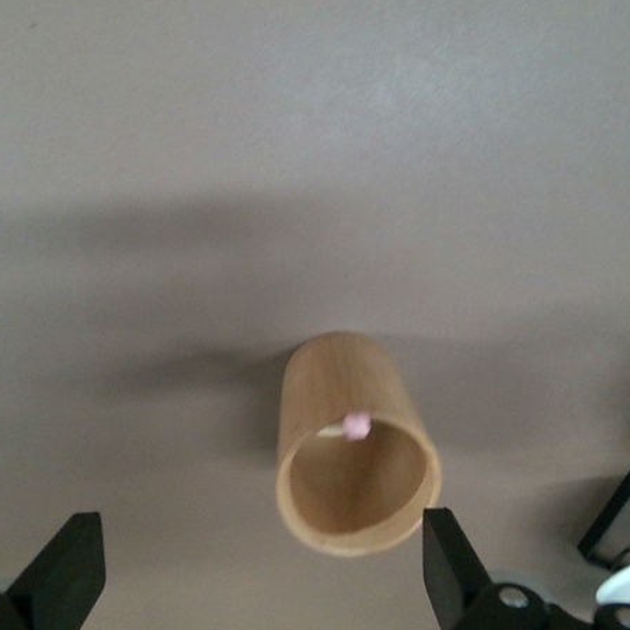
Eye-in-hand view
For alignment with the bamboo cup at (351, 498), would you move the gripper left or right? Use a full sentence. In this image, the bamboo cup sits on the gripper's right.
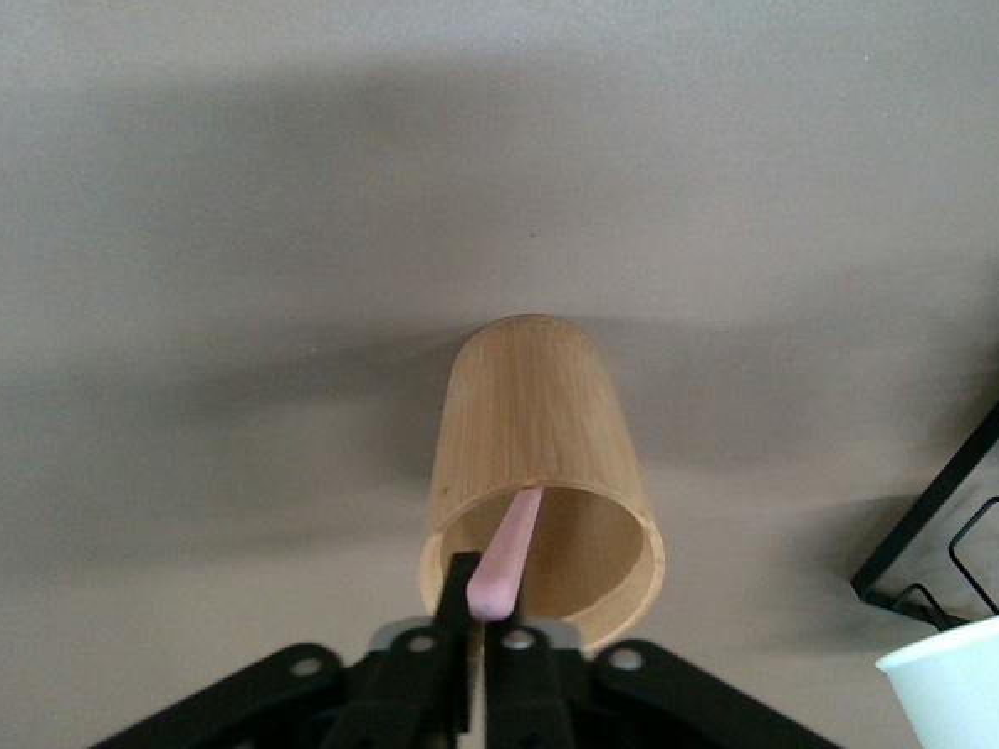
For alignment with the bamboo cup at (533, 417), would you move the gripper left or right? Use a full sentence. In this image, the bamboo cup at (533, 417) sits on the gripper's right.
